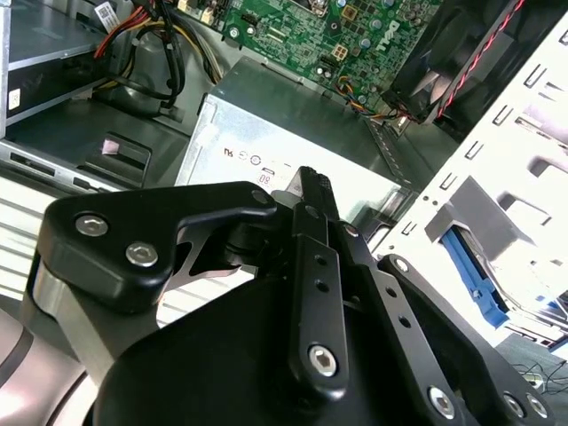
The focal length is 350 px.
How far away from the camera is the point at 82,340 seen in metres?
0.071

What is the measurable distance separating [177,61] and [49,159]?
152 millimetres

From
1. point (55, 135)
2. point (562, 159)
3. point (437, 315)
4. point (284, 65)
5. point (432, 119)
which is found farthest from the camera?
point (562, 159)

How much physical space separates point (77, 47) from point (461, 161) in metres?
0.281

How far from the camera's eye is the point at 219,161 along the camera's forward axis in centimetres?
21.9

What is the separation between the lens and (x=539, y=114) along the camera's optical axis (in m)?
0.343

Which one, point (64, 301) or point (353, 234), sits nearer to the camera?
point (64, 301)

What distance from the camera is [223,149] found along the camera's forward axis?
215mm

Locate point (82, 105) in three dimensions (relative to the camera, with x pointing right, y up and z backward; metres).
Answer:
(-0.183, 0.097, -0.318)

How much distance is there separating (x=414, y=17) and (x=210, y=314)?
0.313m

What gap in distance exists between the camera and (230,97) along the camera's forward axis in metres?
0.210

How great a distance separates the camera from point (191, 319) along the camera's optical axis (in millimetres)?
70

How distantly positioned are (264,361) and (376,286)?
1.55 inches

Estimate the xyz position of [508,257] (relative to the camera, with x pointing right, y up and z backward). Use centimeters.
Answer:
(17.3, -3.6, -26.6)

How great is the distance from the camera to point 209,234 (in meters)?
0.101

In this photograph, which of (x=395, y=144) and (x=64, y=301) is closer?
(x=64, y=301)

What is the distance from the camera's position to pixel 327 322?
7.3cm

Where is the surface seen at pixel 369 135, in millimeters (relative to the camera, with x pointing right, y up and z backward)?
(73, 64, -296)

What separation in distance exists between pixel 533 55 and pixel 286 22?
7.79 inches

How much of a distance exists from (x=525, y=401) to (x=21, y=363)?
1.527 feet

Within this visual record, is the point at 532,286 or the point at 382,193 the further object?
the point at 532,286

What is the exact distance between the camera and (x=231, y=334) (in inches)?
2.75

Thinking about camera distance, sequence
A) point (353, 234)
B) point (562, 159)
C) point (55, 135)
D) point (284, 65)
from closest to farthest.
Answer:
point (353, 234) → point (55, 135) → point (284, 65) → point (562, 159)
